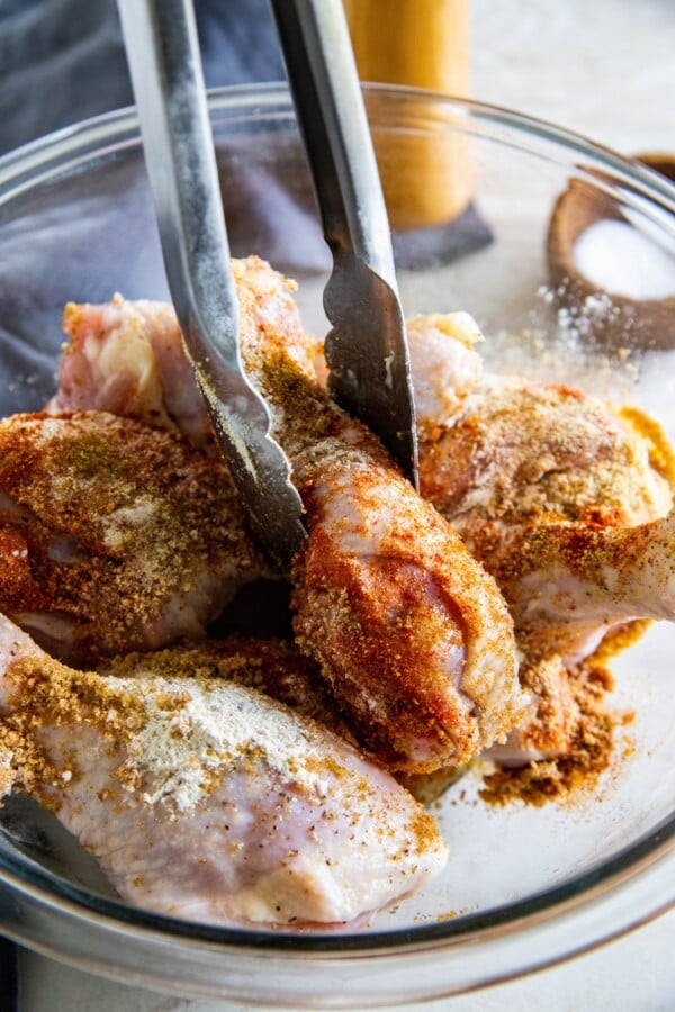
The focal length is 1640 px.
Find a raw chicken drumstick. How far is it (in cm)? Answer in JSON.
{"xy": [361, 550], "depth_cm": 36.3}
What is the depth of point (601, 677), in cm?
42.7
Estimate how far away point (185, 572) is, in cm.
39.2
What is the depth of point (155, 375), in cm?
42.3
